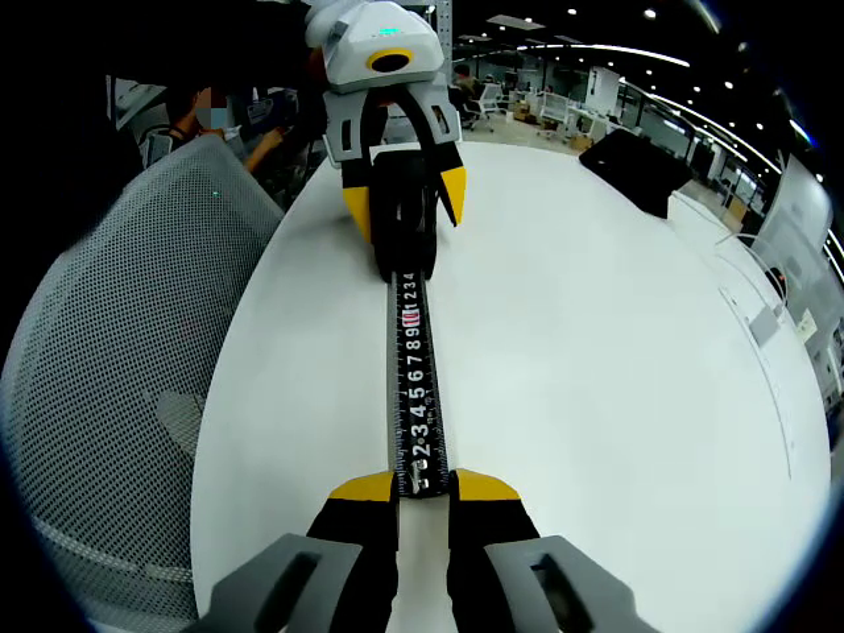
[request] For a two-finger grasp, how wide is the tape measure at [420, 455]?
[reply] 23 mm.
